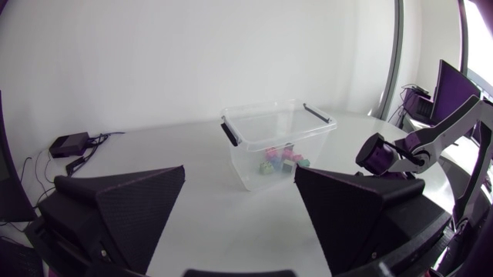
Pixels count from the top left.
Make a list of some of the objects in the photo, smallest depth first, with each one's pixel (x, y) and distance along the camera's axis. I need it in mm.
clear plastic storage box: [268, 140], 355 mm
colorful toy block: [271, 153], 390 mm
colorful toy block: [287, 154], 413 mm
colorful toy block: [276, 161], 417 mm
colorful toy block: [266, 168], 419 mm
colorful toy block: [289, 166], 455 mm

